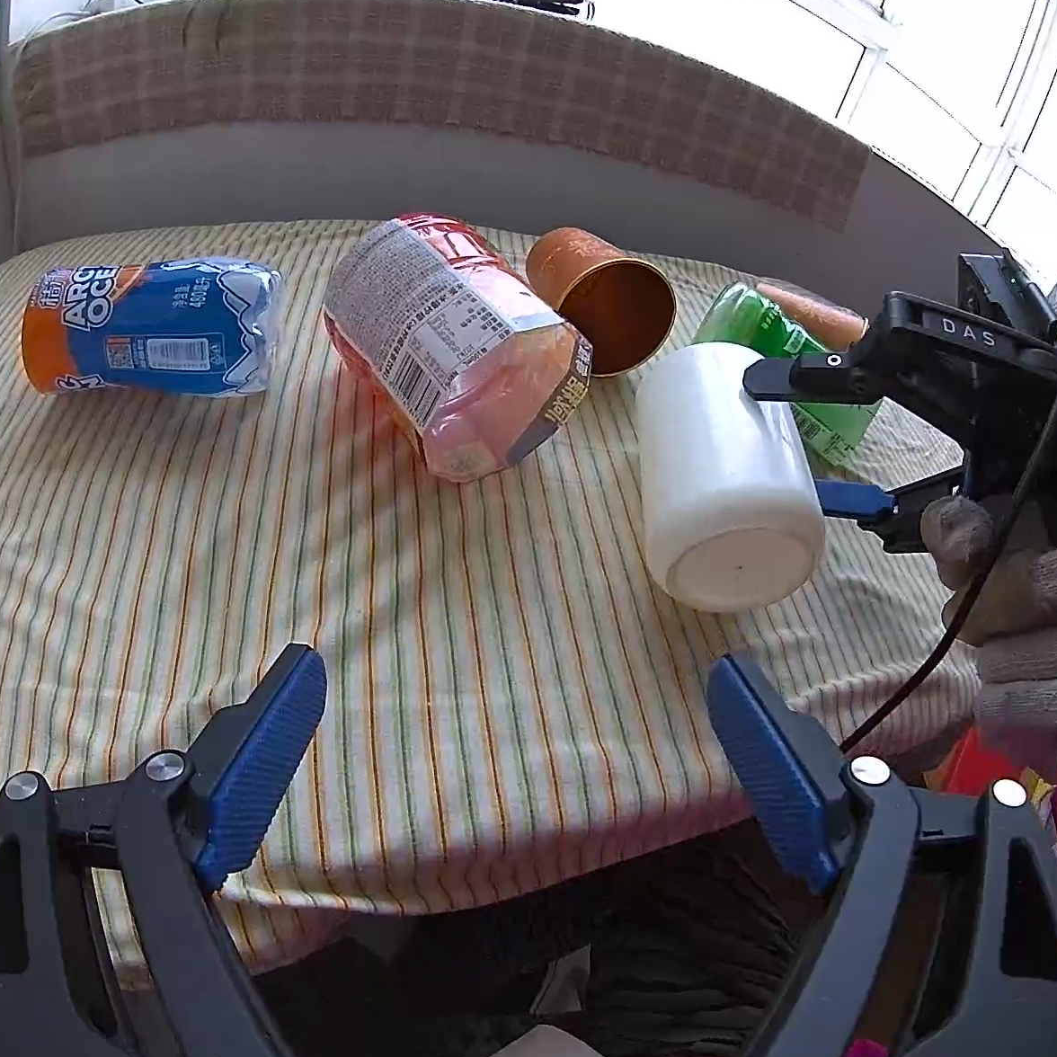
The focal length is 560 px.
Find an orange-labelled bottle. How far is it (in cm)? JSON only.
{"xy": [456, 344], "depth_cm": 18.1}
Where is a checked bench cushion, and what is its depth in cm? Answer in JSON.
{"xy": [420, 93], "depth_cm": 38.3}
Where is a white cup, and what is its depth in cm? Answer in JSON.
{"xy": [725, 470], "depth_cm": 17.9}
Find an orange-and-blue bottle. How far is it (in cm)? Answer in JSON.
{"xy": [150, 331], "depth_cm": 18.8}
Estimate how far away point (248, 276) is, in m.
0.201
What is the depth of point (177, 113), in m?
0.331
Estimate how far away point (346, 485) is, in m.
0.219
